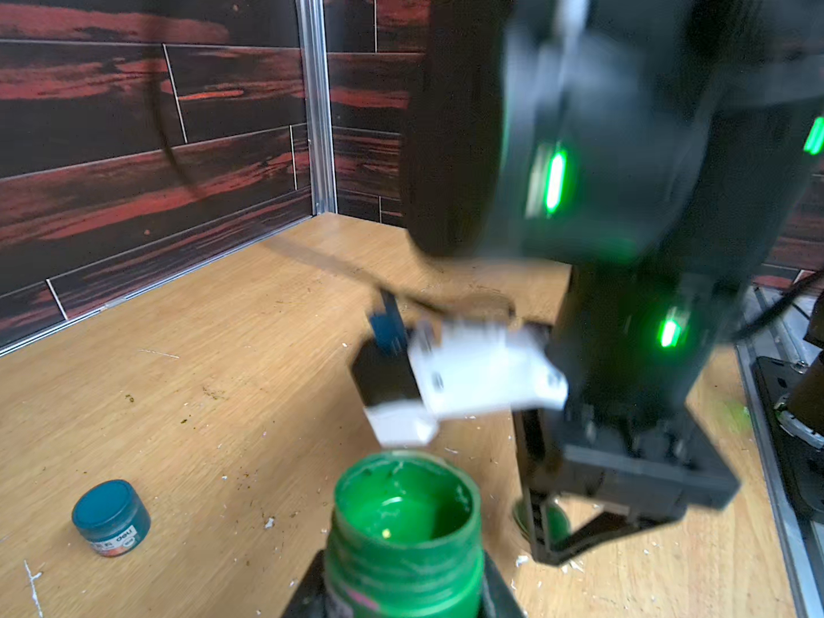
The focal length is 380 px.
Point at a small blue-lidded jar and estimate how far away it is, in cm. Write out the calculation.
Location: (111, 518)
Edges: (91, 489), (134, 547)
Apparent size = √((134 - 91)² + (547 - 489)²) = 72 px
Real size ≈ 4.4 cm
Distance = focal length · real size / apparent size = 380 · 4.4 / 72 = 23.2 cm
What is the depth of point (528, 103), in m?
0.079
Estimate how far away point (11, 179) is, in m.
0.400
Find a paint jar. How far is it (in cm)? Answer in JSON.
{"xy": [405, 546], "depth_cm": 6.1}
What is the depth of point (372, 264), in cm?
60.4
